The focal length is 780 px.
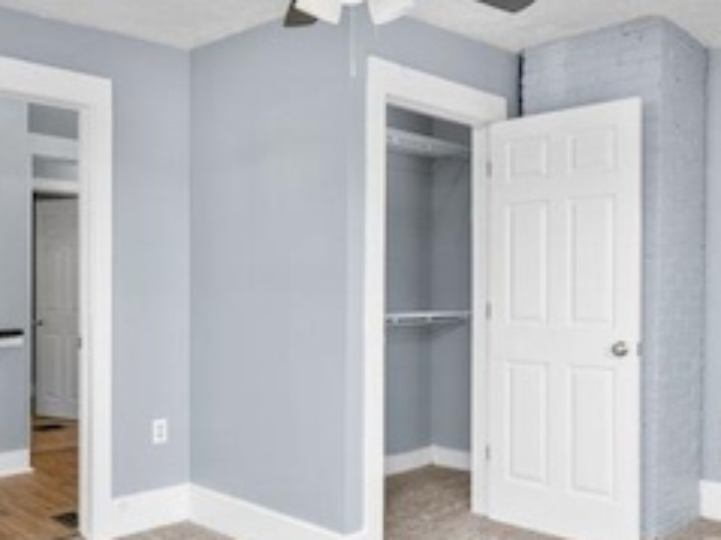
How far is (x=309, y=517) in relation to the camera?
351 cm

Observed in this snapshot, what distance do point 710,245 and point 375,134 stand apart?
1.97 m

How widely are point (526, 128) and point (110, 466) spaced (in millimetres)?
2660

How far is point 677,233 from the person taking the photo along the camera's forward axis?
3.88 metres

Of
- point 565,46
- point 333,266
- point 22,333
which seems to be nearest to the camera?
point 333,266

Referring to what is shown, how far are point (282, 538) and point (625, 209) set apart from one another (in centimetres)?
220

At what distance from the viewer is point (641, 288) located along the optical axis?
357 cm

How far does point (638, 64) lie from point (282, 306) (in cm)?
210

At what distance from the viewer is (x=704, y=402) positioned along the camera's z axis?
13.4ft

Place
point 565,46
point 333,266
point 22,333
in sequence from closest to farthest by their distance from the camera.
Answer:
1. point 333,266
2. point 565,46
3. point 22,333

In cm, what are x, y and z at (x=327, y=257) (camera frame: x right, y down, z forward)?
(-13, -5, 348)

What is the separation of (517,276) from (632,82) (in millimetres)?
1114

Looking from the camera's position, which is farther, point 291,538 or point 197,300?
point 197,300

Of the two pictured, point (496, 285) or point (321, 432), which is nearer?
point (321, 432)

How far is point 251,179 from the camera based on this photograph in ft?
12.6

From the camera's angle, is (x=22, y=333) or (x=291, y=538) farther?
(x=22, y=333)

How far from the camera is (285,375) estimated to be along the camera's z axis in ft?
12.1

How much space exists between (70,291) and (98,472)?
11.6ft

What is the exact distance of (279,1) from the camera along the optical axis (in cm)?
349

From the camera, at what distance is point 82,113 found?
12.9 feet

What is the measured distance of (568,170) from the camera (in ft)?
12.5

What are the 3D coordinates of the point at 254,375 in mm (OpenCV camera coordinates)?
(-497, 514, 3839)

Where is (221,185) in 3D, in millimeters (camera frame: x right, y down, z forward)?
(-686, -426, 4037)
